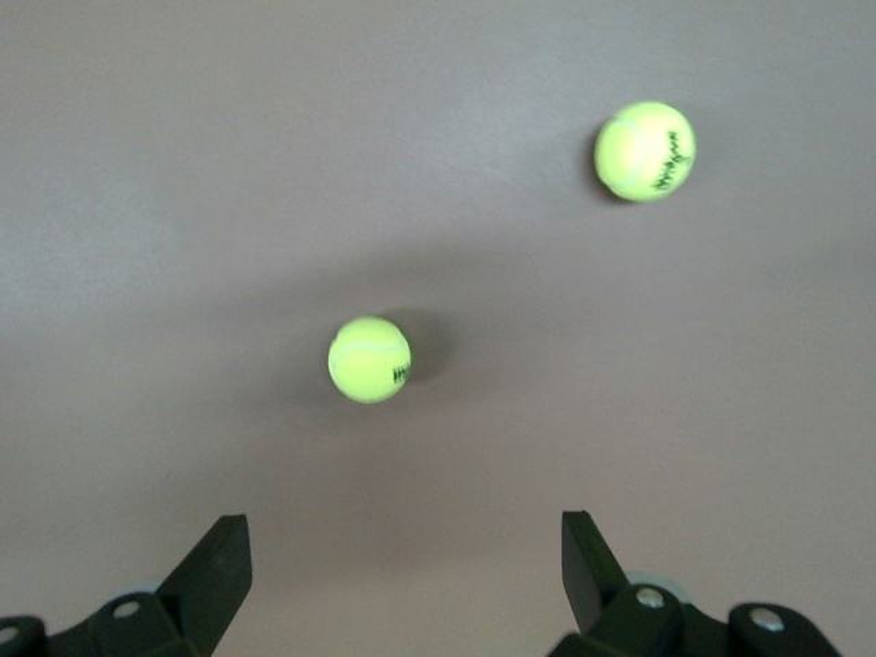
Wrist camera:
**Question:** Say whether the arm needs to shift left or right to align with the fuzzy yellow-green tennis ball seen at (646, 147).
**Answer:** right

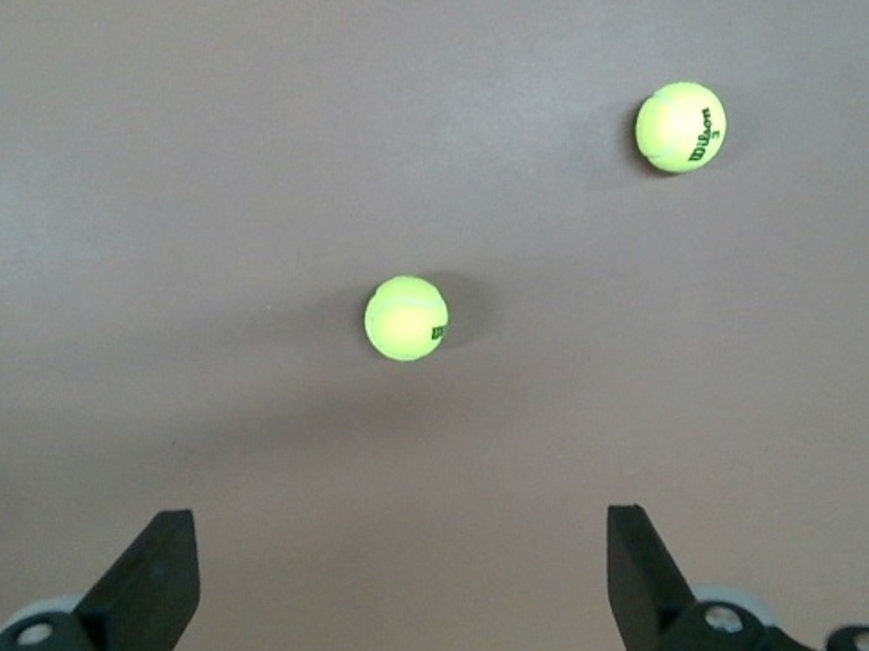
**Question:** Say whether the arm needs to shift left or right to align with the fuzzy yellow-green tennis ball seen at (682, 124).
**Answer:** right

